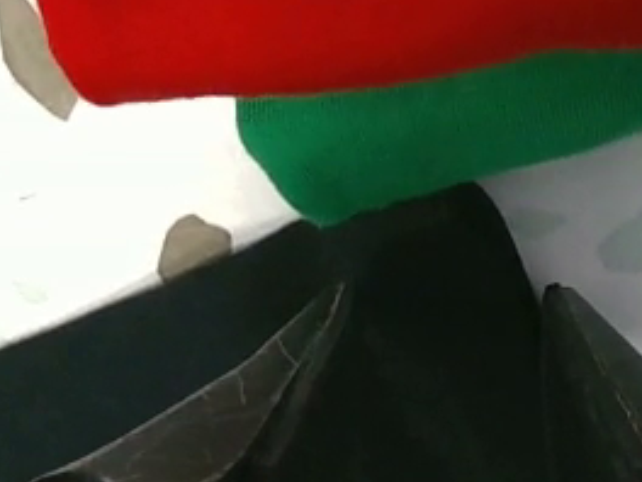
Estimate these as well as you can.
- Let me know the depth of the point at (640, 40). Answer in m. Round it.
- Around 0.09 metres
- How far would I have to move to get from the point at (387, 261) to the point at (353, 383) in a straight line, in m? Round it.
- Around 0.02 metres
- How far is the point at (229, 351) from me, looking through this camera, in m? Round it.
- Around 0.17 metres
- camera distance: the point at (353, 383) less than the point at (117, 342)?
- Yes
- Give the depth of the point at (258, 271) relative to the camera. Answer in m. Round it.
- Around 0.16 metres
